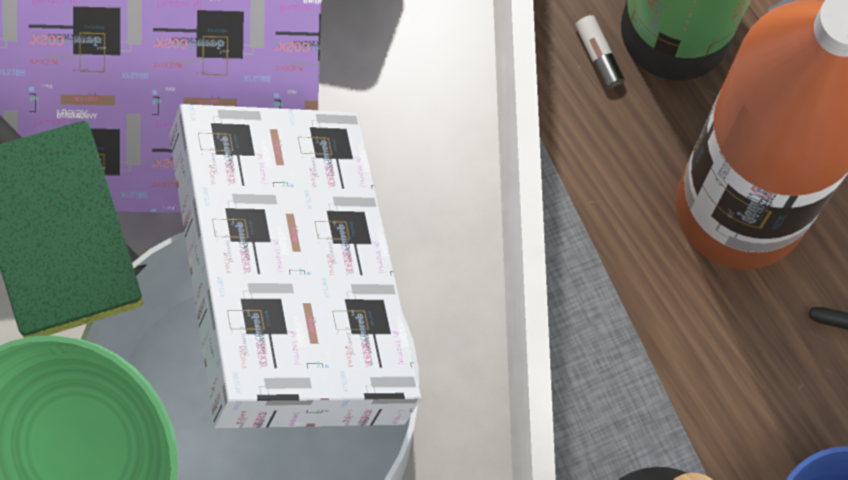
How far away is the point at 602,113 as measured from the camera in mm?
1270

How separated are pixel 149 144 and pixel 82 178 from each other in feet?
0.295

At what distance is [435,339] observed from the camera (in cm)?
122.1

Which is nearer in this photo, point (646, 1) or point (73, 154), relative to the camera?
point (73, 154)

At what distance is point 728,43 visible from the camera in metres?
1.248

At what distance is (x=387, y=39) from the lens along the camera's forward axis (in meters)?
1.280

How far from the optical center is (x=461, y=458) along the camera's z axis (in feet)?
3.935

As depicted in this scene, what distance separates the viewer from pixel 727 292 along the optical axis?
123.6 cm

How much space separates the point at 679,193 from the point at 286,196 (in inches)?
11.35

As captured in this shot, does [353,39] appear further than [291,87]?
Yes

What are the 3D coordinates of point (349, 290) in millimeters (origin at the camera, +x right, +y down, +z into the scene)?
(-42, 28, 1062)

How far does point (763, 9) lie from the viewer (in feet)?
6.703

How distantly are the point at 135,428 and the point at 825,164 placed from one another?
0.409m

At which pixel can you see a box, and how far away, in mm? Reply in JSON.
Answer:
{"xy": [290, 269], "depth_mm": 1057}

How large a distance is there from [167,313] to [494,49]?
28.2cm

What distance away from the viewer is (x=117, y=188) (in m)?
1.174

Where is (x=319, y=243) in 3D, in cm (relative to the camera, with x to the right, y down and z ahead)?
(-5.9, 0.2, 107.4)

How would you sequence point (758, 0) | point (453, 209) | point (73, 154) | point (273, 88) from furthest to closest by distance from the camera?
point (758, 0) → point (453, 209) → point (273, 88) → point (73, 154)
